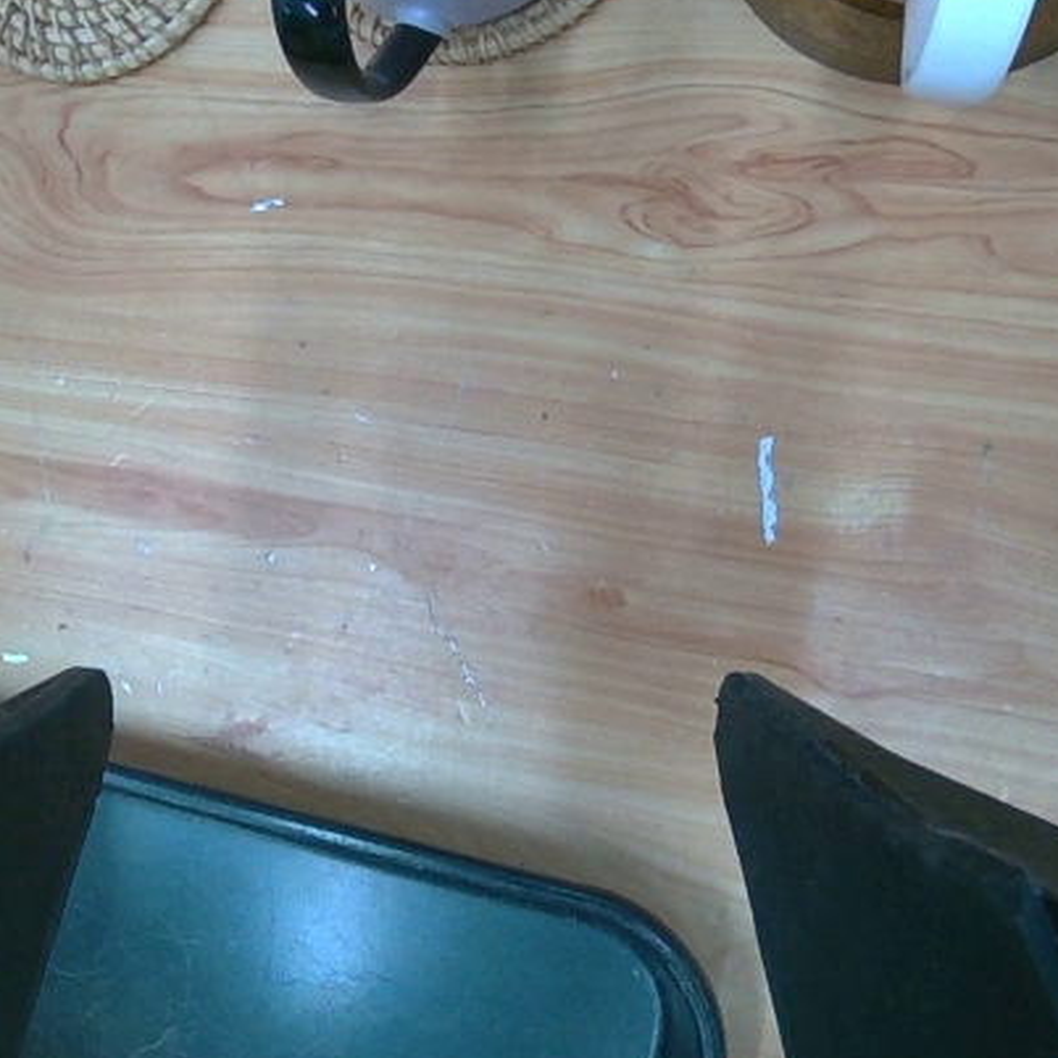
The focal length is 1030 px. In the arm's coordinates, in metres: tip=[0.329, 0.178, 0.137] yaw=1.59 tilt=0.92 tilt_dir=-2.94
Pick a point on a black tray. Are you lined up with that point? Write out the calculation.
Black tray: at (317, 1011)
Where the gripper would land if lowered straight down: (538, 655)
Offset right in the picture: about -0.062 m
Offset up in the picture: about -0.099 m
Picture right, in the arm's axes = (cos(yaw), sin(yaw)) = (cos(1.59), sin(1.59)) = (-0.019, 1.000)
Picture up, in the arm's axes = (-sin(yaw), cos(yaw)) = (-1.000, -0.019)
Move = offset right * picture right + offset up * picture up = -0.062 * (-0.019, 1.000) + (-0.099) * (-1.000, -0.019) = (0.100, -0.060) m
Goal = tip + move = (0.329, 0.178) + (0.100, -0.060) = (0.429, 0.118) m
Length of the move = sqrt(0.100^2 + (-0.060)^2) = 0.117 m
Lined up (within 0.02 m)? 0.117 >= 0.02, so no
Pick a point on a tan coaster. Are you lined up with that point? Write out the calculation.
Tan coaster: at (77, 11)
Where the gripper would land if lowered straight down: (538, 655)
Offset right in the picture: about -0.131 m
Offset up in the picture: about 0.185 m
Picture right, in the arm's axes = (cos(yaw), sin(yaw)) = (cos(1.59), sin(1.59)) = (-0.019, 1.000)
Picture up, in the arm's axes = (-sin(yaw), cos(yaw)) = (-1.000, -0.019)
Move = offset right * picture right + offset up * picture up = -0.131 * (-0.019, 1.000) + 0.185 * (-1.000, -0.019) = (-0.183, -0.135) m
Goal = tip + move = (0.329, 0.178) + (-0.183, -0.135) = (0.146, 0.043) m
Length of the move = sqrt((-0.183)^2 + (-0.135)^2) = 0.227 m
Lined up (within 0.02 m)? 0.227 >= 0.02, so no
